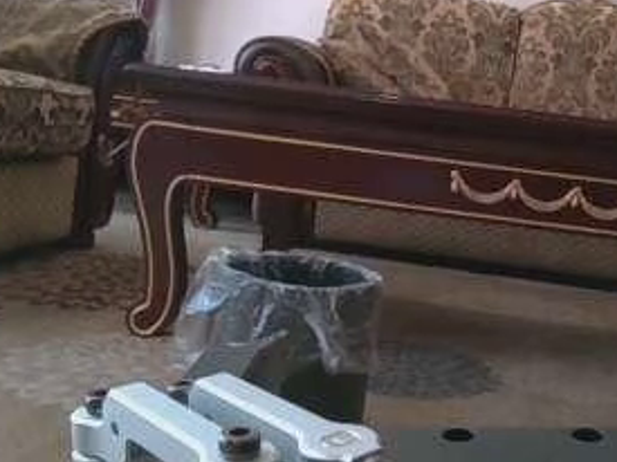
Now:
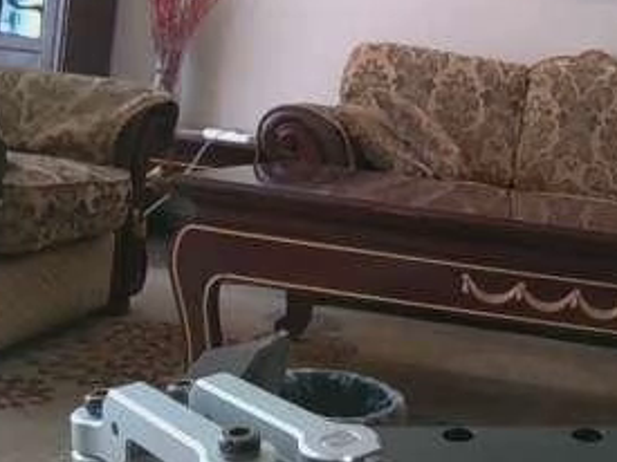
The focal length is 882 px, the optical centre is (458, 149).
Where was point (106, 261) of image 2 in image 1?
[67, 188]
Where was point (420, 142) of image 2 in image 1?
[407, 76]
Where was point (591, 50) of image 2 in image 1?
out of view
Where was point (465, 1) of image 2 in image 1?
out of view
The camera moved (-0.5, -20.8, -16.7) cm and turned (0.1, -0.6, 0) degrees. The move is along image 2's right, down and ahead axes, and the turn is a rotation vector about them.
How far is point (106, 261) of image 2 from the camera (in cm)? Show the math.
In image 1: (67, 188)
Lens distortion: small
Without the rotation = (67, 188) rotated by (-0.1, 0.6, 0) degrees = (78, 189)
Parallax in y = 189 - 261 = -72 px
Pixels from centre = 189 - 149 = 40 px
Depth = (focal length × move down - pixels from centre × move ahead) / parallax = (882 × (-20.8) - 40 × (-16.7)) / (-72) = (-18345.6 - (-668)) / (-72) = -17677.6 / (-72) = 245.5 cm
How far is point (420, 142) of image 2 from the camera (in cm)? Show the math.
In image 1: (407, 76)
Lens distortion: small
Without the rotation = (407, 76) rotated by (-0.1, 0.6, 0) degrees = (416, 78)
Parallax in y = 78 - 142 = -64 px
Pixels from centre = 78 - 149 = -71 px
Depth = (focal length × move down - pixels from centre × move ahead) / parallax = (882 × (-20.8) - (-71) × (-16.7)) / (-64) = (-18345.6 - 1185.7) / (-64) = -19531.3 / (-64) = 305.2 cm
